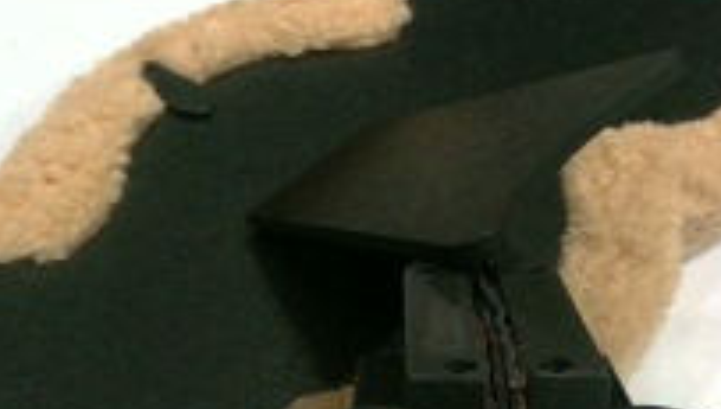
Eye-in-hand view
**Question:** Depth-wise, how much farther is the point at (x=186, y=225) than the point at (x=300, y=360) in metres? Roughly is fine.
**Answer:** 0.02 meters

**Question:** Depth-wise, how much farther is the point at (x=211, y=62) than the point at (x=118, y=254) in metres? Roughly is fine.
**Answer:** 0.03 meters

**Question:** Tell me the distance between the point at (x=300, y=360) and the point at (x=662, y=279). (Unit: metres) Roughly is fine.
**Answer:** 0.07 meters

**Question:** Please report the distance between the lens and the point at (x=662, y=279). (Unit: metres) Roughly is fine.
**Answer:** 0.14 meters

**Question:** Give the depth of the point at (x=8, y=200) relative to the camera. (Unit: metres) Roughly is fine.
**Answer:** 0.15 meters

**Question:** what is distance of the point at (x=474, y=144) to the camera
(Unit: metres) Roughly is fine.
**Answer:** 0.14 meters

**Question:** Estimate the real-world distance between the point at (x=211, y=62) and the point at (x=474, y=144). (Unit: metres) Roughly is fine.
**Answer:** 0.07 meters

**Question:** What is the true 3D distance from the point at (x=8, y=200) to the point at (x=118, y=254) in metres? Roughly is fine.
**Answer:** 0.02 meters

